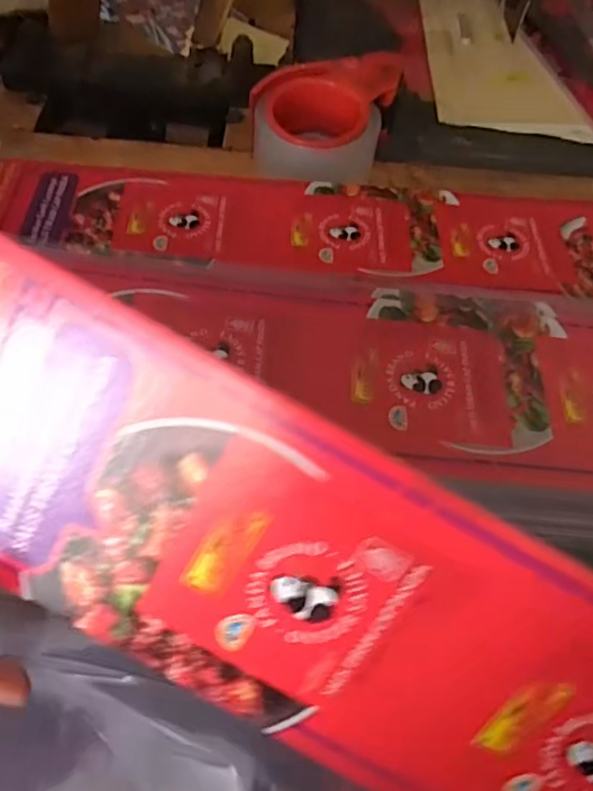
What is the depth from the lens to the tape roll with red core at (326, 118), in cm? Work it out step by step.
Edges: (249, 100), (394, 100)
Actual size across the line of sight ≈ 11.9 cm
Apparent size = 394 − 249 = 145 px
Focal length ≈ 630 px
Distance from the camera = focal length × actual size ÷ apparent size = 630 × 11.9 ÷ 145 = 51.7 cm
